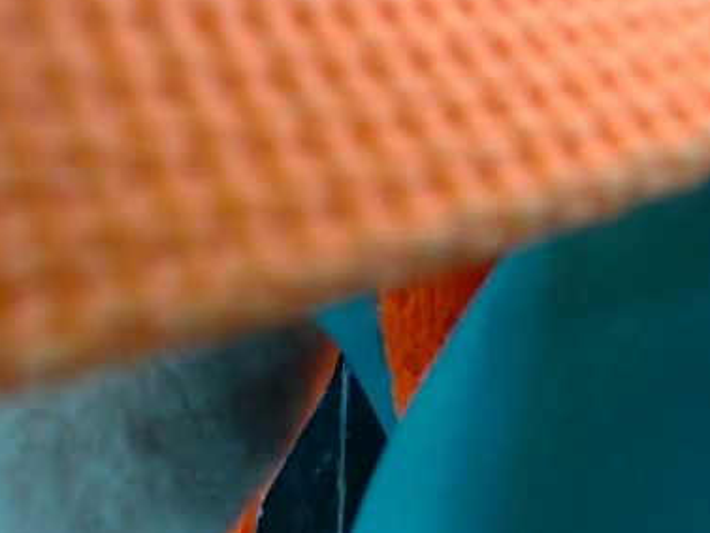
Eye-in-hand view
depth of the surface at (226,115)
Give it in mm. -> roughly 32mm
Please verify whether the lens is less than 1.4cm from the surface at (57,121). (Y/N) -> N
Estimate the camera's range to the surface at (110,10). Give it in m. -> roughly 0.031m
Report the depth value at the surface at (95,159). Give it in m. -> roughly 0.035m
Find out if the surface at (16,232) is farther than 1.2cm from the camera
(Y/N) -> Y
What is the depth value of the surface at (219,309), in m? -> roughly 0.029m
